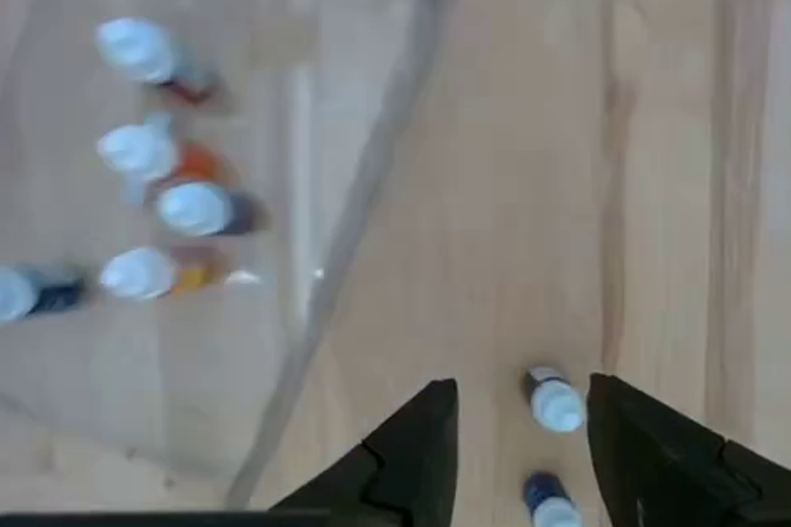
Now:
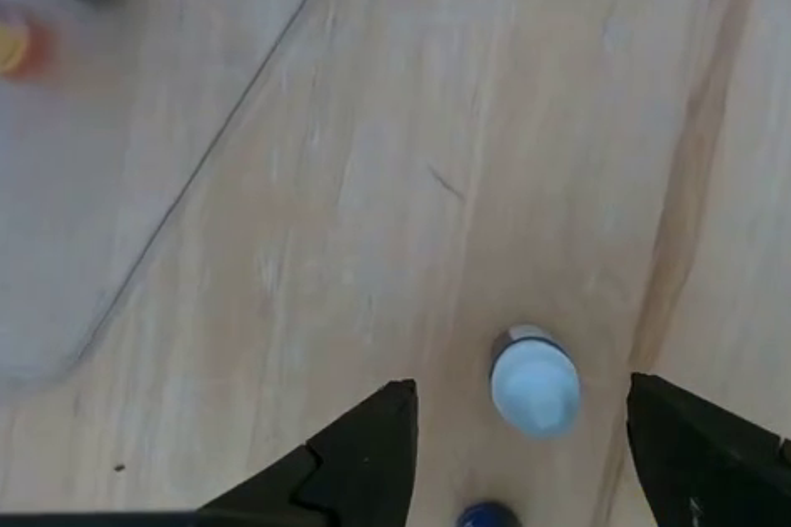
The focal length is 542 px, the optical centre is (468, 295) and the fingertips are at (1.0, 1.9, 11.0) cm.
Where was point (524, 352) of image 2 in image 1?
[548, 388]
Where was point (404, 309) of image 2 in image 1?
[464, 367]
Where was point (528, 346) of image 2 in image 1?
[549, 384]
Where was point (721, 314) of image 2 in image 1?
[646, 340]
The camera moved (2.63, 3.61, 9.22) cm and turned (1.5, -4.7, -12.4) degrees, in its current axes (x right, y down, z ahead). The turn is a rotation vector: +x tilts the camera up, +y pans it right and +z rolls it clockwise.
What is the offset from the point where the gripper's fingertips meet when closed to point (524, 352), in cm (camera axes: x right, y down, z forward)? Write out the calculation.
Match in image 1: (548, 388)
Lens distortion: small
Corrected for the turn = (548, 388) rotated by (-1.5, 4.7, 12.4) degrees = (570, 424)
Disparity in y = 424 - 352 = 72 px
Pixels from centre = 424 - 295 = 129 px
Depth = (focal length × move down - pixels from centre × move ahead) / disparity = (542 × 3.61 - 129 × 9.22) / 72 = (1956.62 - 1189.38) / 72 = 767.24 / 72 = 10.7 cm
Right of the camera = (x - centre x) × depth / focal length = (524 - 468) × 10.7 / 542 = 1.1 cm
Down from the camera = (y - centre y) × depth / focal length = (352 - 295) × 10.7 / 542 = 1.1 cm
From the fingertips = (right, down, depth) - fingertips = (1.1, 1.1, 10.7) - (1.0, 1.9, 11.0) = (0.1, -0.8, -0.3) cm
Between the fingers? yes
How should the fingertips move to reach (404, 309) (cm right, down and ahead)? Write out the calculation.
Match in image 1: (464, 367)
Lens distortion: small
Corrected for the turn = (464, 367) rotated by (-1.5, 4.7, 12.4) degrees = (491, 384)
Disparity in x = 491 - 404 = 87 px
Pixels from centre = 491 - 468 = 23 px
Depth = (focal length × move right - pixels from centre × move ahead) / disparity = (542 × 2.63 - 23 × 9.22) / 87 = (1425.46 - 212.06) / 87 = 1213.4 / 87 = 13.9 cm
Right of the camera = (x - centre x) × depth / focal length = (404 - 468) × 13.9 / 542 = -1.6 cm
Down from the camera = (y - centre y) × depth / focal length = (309 - 295) × 13.9 / 542 = 0.4 cm
From the fingertips = (right, down, depth) - fingertips = (-1.6, 0.4, 13.9) - (1.0, 1.9, 11.0) = (-2.6, -1.5, 2.9) cm
Between the fingers? no
